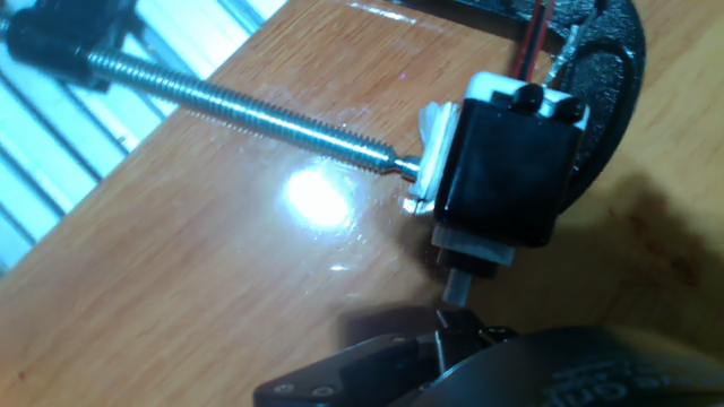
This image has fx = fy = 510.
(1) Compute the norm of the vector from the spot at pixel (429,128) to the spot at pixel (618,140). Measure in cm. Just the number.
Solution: 9.6
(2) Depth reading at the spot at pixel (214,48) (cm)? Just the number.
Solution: 26.8
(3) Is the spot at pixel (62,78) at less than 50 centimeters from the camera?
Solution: yes
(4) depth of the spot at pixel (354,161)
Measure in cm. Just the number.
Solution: 24.6
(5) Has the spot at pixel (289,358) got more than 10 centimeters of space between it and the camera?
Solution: yes
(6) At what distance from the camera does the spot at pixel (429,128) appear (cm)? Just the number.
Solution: 23.5
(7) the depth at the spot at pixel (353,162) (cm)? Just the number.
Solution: 24.7
